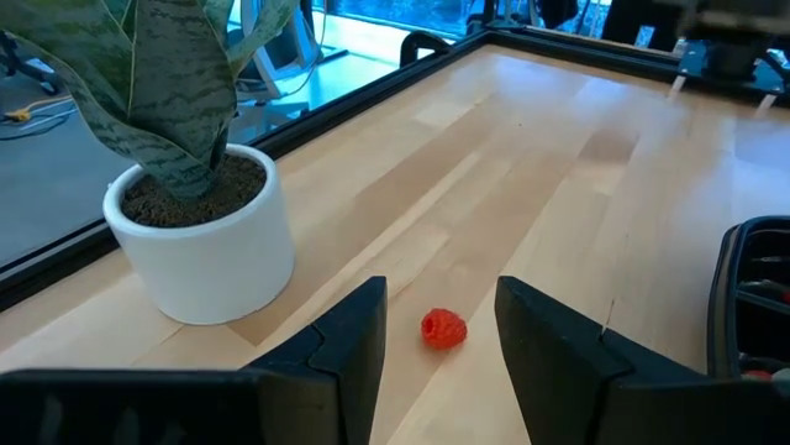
Please state the horizontal and vertical adjustment that aligns the gripper's axis with the raspberry seen at (442, 329).
=> Right: 0.015 metres, down: 0.078 metres.
I need to line up with the smooth white round pot seen at (212, 266). How far sideways?
=> Left: 0.110 metres.
